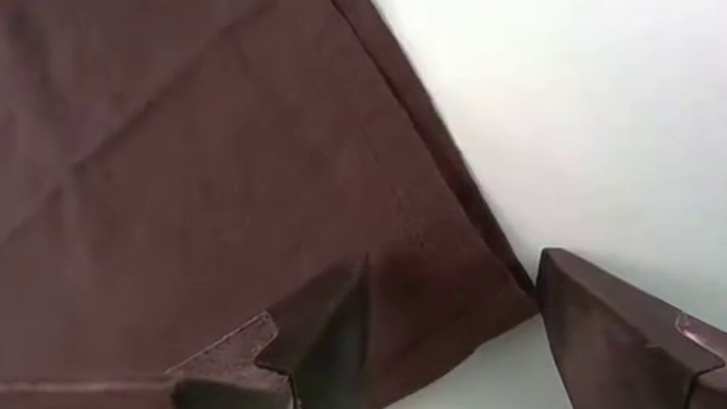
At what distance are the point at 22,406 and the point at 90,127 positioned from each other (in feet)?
0.535

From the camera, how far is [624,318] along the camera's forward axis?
7.0 cm

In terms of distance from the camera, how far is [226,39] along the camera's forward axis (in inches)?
6.18

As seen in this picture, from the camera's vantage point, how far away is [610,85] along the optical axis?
107mm

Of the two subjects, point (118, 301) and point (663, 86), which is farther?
point (118, 301)

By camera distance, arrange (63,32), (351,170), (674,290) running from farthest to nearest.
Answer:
(63,32) > (351,170) > (674,290)

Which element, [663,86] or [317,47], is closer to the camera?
[663,86]

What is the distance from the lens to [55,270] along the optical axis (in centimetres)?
18.3

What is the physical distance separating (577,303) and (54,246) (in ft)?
0.570

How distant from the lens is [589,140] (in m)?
0.107

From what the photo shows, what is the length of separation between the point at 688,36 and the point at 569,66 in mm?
25

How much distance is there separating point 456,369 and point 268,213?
0.215 feet

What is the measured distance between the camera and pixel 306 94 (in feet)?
0.470

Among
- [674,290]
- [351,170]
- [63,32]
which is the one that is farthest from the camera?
[63,32]

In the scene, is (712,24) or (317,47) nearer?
(712,24)

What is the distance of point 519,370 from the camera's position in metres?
0.109

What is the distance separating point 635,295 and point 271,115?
107mm

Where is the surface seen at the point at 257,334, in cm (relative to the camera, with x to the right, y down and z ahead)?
(-1.4, 1.8, 7.1)

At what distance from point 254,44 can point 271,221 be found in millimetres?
53

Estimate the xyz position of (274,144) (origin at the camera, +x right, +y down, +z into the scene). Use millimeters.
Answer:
(-25, -17, 146)

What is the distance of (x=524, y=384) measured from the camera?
0.108m

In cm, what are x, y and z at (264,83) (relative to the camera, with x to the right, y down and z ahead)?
(-2.9, -3.5, 15.0)

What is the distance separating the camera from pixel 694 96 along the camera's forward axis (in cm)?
9.9
